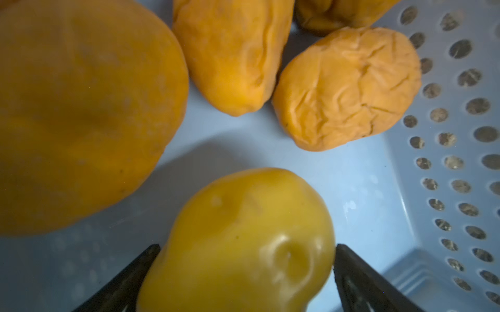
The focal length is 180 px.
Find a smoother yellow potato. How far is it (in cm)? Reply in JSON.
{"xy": [244, 229], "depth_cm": 6.1}
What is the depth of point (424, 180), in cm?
12.3
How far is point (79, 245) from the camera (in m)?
0.091
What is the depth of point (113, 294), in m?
0.064
